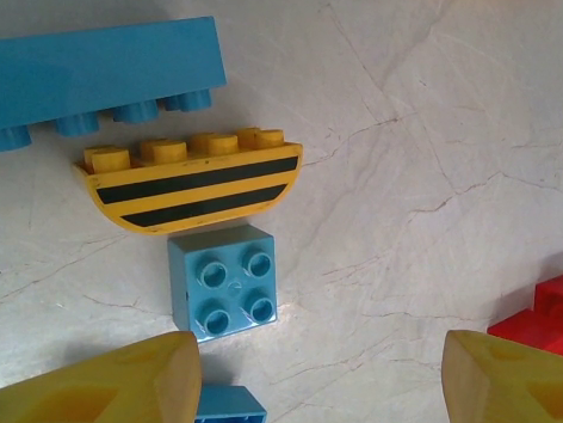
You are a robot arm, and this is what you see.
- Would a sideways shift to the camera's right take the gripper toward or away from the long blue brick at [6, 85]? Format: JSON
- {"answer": "away from"}
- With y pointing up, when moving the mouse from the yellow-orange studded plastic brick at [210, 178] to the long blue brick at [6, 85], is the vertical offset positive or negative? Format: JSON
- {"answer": "positive"}
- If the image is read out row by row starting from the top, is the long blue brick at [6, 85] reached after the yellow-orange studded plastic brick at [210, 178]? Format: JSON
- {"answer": "no"}
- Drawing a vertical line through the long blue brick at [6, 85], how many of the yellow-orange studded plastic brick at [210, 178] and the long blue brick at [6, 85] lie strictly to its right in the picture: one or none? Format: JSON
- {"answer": "one"}
